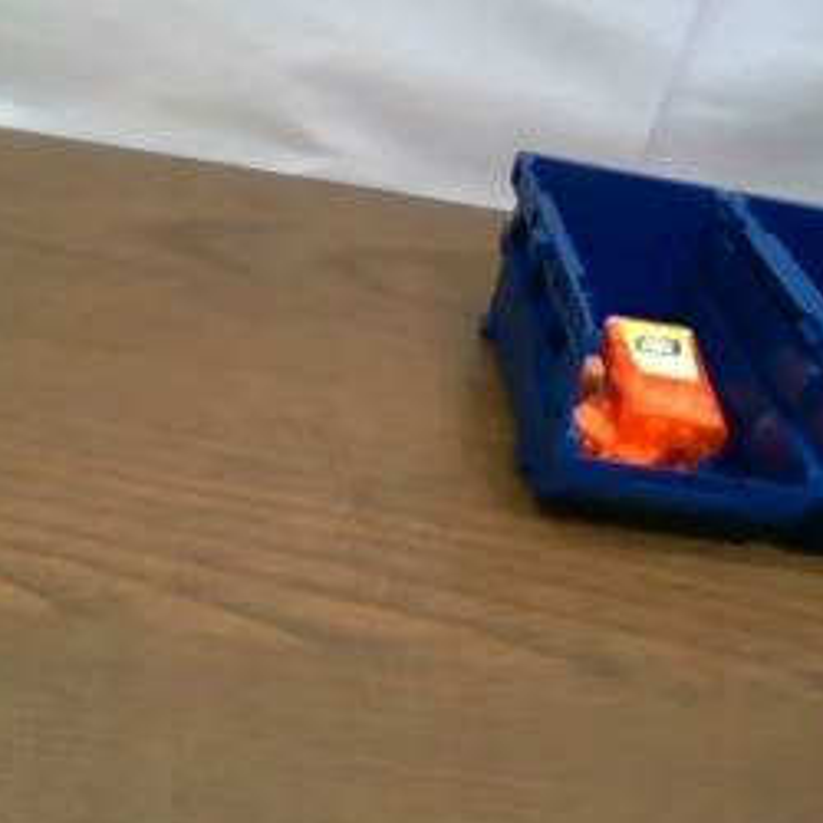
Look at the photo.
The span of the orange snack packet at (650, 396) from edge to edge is 2 inches.
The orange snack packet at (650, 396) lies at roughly 15 inches from the camera.
